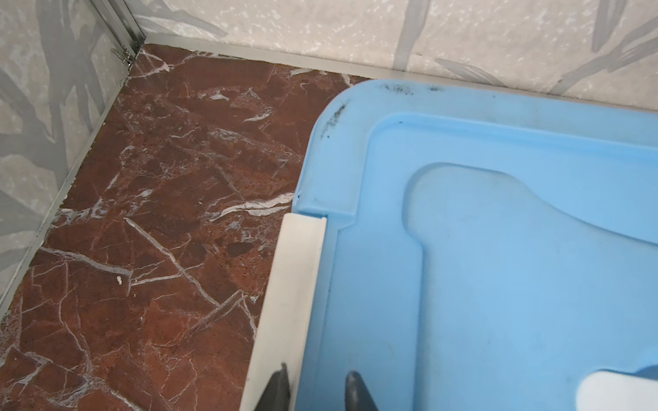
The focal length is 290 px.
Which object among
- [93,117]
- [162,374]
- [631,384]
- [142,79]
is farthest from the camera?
[93,117]

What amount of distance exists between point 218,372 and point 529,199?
0.265m

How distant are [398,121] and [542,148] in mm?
65

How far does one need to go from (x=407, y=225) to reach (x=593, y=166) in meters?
0.089

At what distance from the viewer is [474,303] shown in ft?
0.359

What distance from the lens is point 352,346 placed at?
10.2 centimetres

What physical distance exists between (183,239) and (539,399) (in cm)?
30.2

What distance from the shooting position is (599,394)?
9.9 cm

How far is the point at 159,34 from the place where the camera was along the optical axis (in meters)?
0.429

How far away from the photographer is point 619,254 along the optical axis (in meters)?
0.119

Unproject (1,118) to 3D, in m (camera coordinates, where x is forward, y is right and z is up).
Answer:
(0.301, -0.348, 0.086)

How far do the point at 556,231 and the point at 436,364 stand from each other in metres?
0.072

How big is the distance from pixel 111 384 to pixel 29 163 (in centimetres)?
26.6

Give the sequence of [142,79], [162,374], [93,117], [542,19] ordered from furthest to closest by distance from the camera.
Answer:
[93,117] > [142,79] > [542,19] > [162,374]

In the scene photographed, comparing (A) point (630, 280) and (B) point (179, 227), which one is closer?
(A) point (630, 280)

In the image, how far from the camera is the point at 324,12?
0.368m

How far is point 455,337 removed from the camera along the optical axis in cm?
10.5

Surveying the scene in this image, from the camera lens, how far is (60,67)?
354 millimetres

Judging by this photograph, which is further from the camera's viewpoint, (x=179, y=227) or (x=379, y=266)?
(x=179, y=227)

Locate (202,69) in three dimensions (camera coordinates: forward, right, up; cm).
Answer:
(38.5, -16.6, 16.5)

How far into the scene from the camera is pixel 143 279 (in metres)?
0.282

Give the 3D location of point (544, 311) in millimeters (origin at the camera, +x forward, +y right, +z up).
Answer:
(110, 79, -37)
